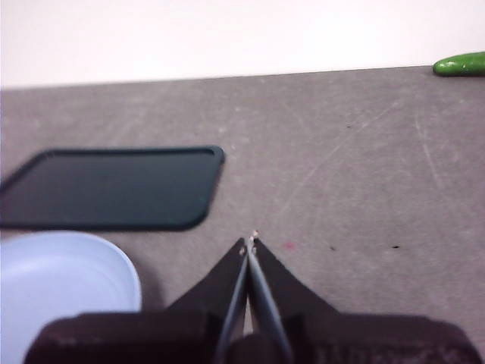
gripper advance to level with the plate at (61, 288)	5.1 inches
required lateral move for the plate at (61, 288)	left
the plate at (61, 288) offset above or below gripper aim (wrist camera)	down: 4.5 inches
